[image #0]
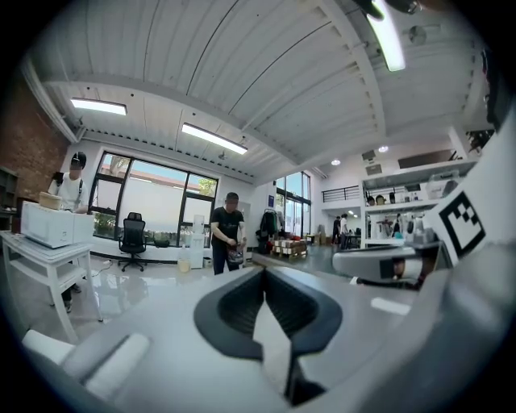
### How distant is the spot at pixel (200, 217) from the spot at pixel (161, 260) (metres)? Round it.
around 1.5 meters

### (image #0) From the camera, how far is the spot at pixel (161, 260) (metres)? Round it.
around 2.3 meters

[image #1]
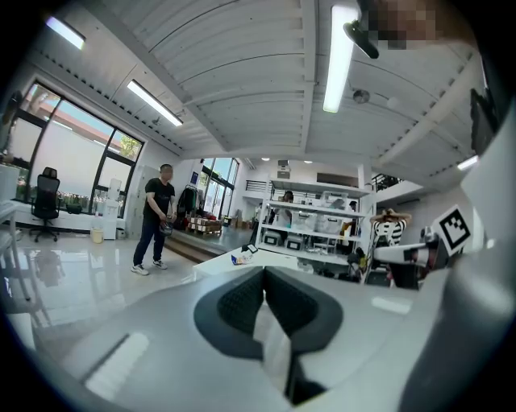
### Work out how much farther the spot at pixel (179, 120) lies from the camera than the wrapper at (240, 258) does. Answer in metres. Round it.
around 0.8 meters

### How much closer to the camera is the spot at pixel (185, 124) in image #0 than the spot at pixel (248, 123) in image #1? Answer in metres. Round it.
0.7 meters

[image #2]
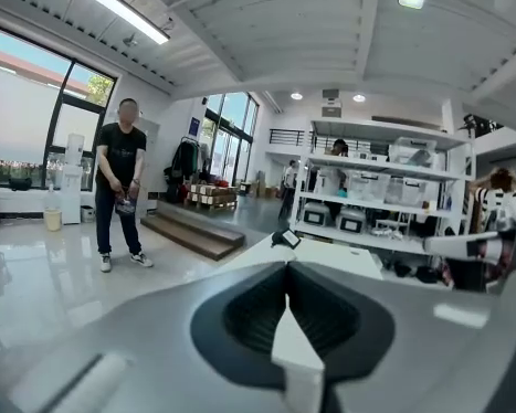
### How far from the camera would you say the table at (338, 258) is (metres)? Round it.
around 0.8 meters

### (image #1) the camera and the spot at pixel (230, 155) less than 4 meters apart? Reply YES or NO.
YES

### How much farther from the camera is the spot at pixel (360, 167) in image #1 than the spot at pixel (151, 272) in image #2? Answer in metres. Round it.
0.7 meters

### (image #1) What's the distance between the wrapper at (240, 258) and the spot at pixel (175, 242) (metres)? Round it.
around 2.8 meters

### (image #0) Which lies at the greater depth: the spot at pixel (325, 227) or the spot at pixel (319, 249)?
the spot at pixel (325, 227)

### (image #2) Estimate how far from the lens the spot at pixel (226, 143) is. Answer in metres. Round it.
around 5.8 meters

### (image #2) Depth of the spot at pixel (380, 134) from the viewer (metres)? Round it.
around 1.5 meters

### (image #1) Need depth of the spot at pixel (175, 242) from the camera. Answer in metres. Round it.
around 2.7 meters

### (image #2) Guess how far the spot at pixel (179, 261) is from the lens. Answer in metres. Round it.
around 2.0 meters

